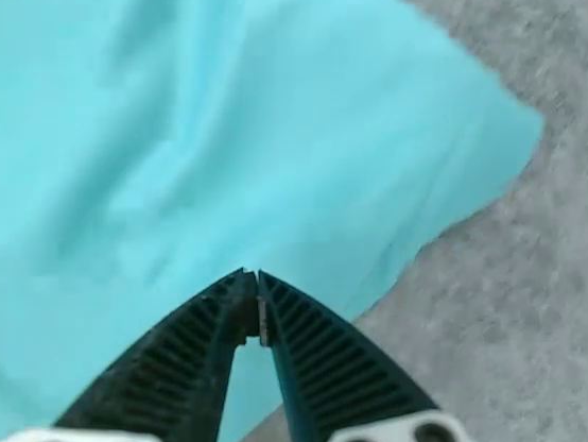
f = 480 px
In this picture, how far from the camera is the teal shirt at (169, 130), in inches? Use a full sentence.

The distance between the lens and the teal shirt at (169, 130) is 6.3 in.

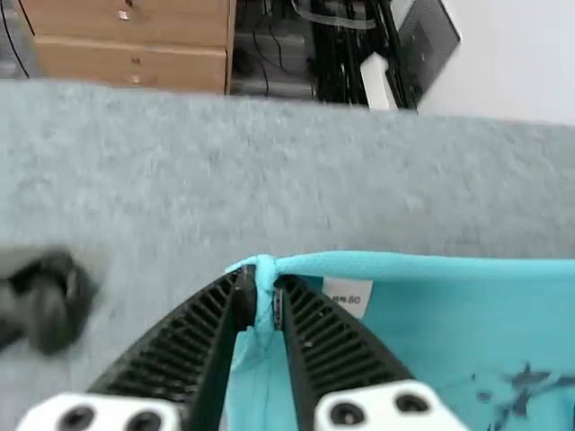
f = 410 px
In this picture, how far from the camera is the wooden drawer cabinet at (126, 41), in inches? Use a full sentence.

The distance between the lens and the wooden drawer cabinet at (126, 41) is 43.0 in.

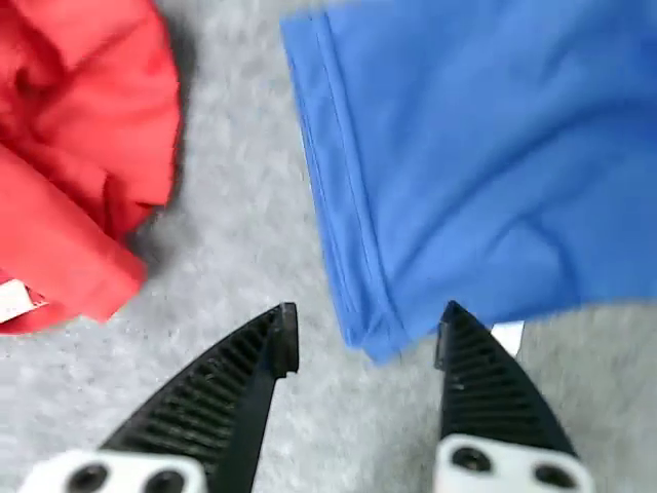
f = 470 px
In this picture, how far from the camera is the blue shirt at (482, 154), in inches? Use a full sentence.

The distance between the lens and the blue shirt at (482, 154) is 8.1 in.

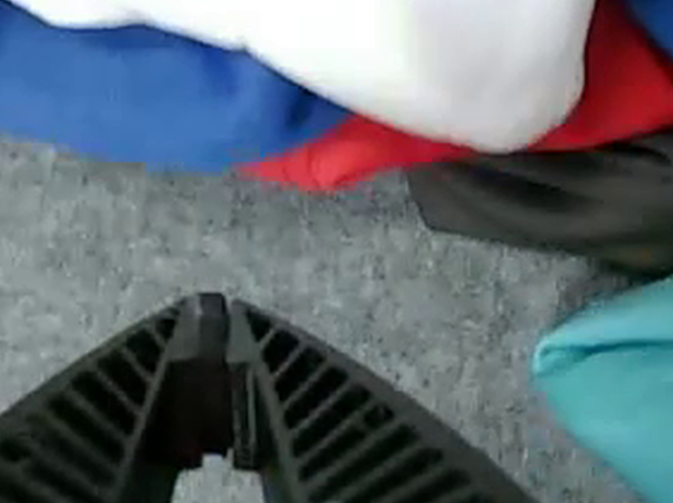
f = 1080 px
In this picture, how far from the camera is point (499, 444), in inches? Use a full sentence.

The distance between the lens and point (499, 444) is 9.8 in.

